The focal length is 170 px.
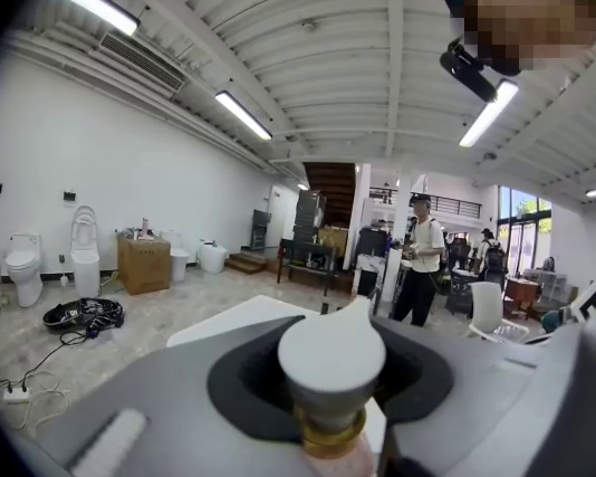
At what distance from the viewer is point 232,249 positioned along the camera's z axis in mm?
4031

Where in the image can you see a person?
(421, 255)

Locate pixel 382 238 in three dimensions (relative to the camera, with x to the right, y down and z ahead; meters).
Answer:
(1.613, 0.002, 2.969)

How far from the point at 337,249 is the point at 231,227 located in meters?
2.483

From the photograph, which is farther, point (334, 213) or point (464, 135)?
point (334, 213)

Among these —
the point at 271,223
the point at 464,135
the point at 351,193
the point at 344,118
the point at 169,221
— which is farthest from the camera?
the point at 271,223

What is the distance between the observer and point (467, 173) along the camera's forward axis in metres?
2.056

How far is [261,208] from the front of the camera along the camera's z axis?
4.742 meters

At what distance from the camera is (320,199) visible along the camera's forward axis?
3639 millimetres

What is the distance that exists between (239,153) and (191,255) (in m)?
2.311

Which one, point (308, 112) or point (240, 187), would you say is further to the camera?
point (240, 187)

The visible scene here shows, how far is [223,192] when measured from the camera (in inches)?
139.50

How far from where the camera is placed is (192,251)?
309.3cm

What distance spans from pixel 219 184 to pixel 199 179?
487 millimetres

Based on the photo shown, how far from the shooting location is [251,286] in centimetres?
274.9

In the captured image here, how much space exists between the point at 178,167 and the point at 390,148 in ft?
11.854

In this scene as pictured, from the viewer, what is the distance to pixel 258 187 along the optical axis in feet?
14.727

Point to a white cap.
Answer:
(333,358)

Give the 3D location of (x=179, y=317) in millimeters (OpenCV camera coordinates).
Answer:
(-1257, 810, 1520)
